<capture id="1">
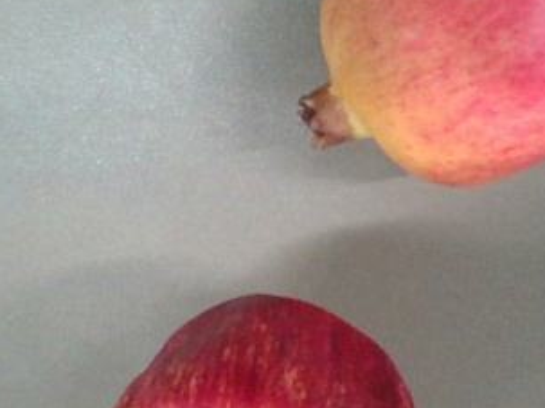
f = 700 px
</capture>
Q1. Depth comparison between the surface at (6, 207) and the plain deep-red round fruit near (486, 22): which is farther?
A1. surface at (6, 207)

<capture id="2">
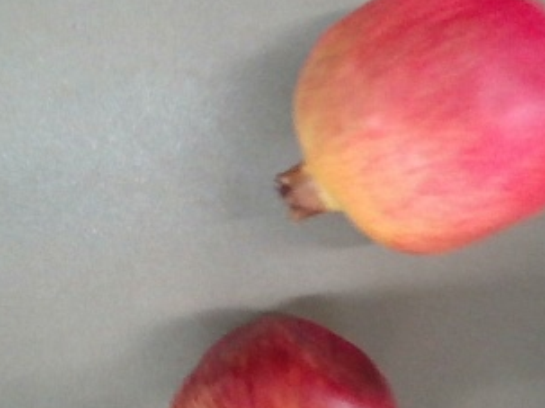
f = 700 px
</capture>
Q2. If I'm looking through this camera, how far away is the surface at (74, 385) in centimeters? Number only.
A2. 25.4

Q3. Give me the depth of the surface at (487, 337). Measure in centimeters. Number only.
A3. 23.9

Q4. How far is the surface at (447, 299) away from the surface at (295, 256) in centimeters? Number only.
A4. 5.5

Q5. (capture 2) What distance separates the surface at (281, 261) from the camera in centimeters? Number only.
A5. 24.2

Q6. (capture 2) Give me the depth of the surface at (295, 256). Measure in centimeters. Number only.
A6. 24.2

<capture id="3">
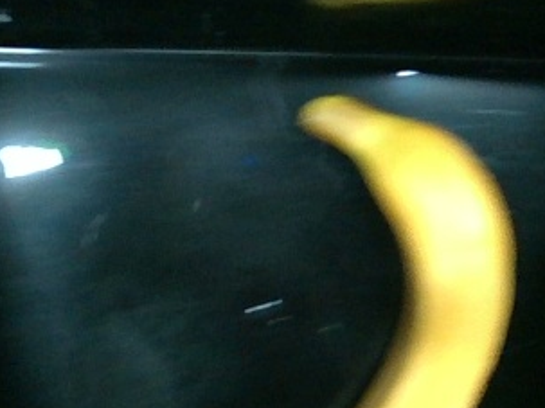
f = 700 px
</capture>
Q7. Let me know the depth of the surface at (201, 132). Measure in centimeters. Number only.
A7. 29.4

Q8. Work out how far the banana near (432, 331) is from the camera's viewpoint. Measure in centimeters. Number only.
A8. 25.8

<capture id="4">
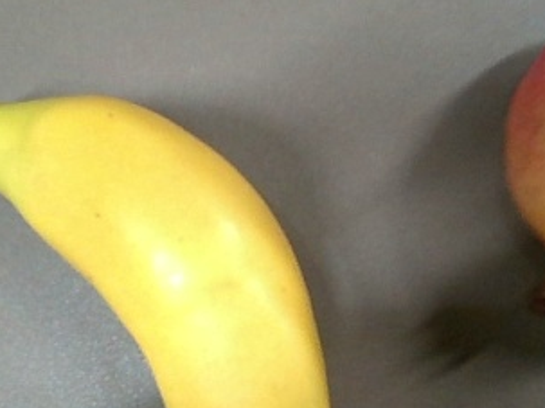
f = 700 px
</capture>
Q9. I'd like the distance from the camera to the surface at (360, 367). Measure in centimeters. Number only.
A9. 17.8

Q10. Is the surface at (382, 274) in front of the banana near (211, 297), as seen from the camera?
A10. nope

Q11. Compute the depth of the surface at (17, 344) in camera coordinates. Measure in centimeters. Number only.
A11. 18.6

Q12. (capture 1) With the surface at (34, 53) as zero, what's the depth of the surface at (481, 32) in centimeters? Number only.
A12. -8.0

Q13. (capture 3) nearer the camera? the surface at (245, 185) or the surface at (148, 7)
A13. surface at (148, 7)

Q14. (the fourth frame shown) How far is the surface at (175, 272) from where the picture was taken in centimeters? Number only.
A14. 14.2

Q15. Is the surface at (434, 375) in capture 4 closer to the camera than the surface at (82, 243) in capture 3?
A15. yep

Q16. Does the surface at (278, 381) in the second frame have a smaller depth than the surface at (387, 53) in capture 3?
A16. yep

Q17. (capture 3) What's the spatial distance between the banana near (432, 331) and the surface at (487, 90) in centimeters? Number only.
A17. 10.6

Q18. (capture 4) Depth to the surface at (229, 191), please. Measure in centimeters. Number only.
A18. 15.1

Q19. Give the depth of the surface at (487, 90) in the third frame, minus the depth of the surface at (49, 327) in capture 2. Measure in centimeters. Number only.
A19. 4.1

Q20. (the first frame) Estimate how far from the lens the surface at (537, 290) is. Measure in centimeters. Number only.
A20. 22.4

